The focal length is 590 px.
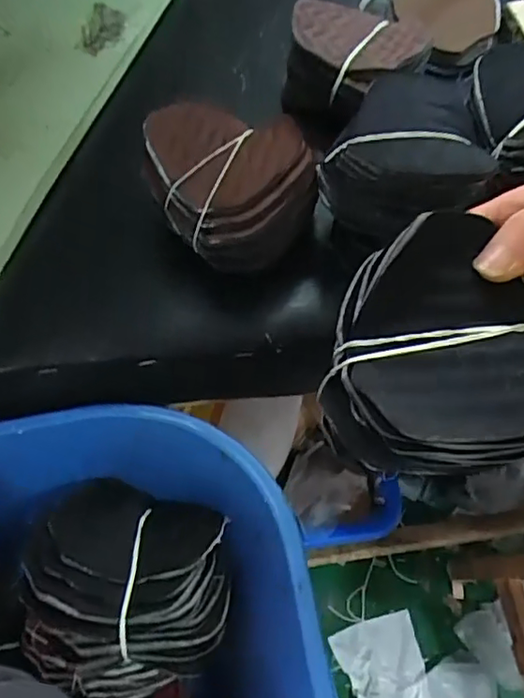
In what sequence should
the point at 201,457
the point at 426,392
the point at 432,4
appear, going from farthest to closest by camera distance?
the point at 432,4
the point at 201,457
the point at 426,392

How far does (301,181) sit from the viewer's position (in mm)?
355

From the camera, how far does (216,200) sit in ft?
1.162

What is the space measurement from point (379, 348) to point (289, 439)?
686 millimetres

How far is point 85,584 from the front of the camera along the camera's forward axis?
329 mm

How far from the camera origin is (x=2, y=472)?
392 mm

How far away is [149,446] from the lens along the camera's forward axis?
38.5 cm

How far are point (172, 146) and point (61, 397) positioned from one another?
181 mm

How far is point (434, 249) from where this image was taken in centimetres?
25.0

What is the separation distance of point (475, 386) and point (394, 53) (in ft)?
0.974

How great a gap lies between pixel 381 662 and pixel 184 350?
752 millimetres

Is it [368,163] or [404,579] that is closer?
[368,163]

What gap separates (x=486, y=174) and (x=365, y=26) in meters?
0.202

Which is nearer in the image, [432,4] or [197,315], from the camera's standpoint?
[197,315]

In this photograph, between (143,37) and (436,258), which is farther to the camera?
(143,37)

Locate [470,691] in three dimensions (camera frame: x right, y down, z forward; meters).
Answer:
(0.314, 0.516, 0.877)

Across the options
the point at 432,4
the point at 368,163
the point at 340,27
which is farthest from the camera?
the point at 432,4

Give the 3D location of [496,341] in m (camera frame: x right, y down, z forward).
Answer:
(0.100, -0.003, 0.250)

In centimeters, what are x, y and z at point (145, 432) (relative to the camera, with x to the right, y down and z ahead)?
(-7.5, 5.3, 37.9)

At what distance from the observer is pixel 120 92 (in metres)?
0.469

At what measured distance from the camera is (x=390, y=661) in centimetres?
90.7

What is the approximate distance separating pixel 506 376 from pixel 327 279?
0.574ft

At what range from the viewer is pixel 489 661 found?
2.947ft
